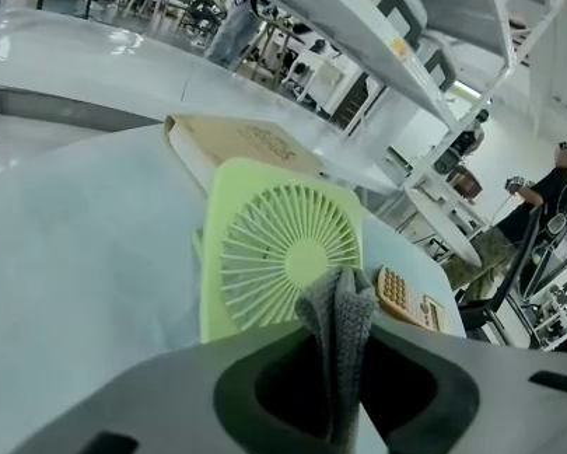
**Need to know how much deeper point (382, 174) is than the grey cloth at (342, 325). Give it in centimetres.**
92.3 centimeters

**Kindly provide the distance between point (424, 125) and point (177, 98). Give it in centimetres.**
468.9 centimeters

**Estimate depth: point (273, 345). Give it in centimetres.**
7.6 centimeters

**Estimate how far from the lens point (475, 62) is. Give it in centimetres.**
218.0 centimeters

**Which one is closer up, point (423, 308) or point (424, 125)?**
point (423, 308)

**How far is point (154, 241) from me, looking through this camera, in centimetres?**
19.0 centimeters

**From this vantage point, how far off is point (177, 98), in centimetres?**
41.7 centimeters

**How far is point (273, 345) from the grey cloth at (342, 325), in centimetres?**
2.7 centimeters

